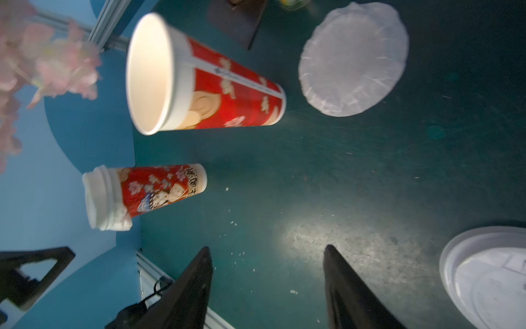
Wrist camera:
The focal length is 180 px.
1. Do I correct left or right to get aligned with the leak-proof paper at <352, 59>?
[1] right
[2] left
1
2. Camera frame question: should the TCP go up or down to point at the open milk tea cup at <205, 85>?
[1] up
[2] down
1
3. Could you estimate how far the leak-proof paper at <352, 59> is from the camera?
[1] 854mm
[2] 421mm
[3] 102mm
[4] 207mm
4
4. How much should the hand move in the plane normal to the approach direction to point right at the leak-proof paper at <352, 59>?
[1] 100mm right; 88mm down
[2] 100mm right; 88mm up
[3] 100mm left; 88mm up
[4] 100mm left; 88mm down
2
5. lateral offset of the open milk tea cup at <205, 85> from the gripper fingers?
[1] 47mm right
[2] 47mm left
2
